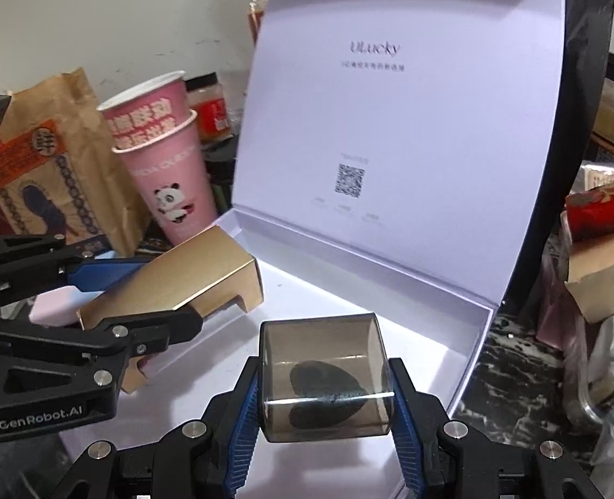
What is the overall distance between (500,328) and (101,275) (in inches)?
10.76

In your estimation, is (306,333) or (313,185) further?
(313,185)

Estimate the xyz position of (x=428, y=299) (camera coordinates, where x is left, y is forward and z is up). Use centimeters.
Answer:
(-7.6, 19.5, -3.1)

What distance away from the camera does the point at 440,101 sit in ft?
0.53

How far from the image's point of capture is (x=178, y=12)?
1.365ft

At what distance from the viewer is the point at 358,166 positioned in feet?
0.67

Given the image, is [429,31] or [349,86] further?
[349,86]

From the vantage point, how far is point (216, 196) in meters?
0.35

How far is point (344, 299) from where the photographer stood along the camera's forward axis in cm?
25.8

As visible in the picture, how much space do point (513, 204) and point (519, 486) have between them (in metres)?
0.14

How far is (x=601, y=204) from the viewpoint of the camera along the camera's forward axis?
5.34 inches

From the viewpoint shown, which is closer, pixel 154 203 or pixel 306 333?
pixel 306 333

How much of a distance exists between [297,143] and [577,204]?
7.35 inches

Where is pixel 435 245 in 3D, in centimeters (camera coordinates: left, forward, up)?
(-7.4, 18.2, 0.3)

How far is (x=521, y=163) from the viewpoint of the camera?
5.59 inches

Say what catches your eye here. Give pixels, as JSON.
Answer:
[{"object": "smoky clear case", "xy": [324, 378]}]

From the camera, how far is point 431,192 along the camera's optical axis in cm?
17.7

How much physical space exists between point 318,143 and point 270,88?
0.07 m
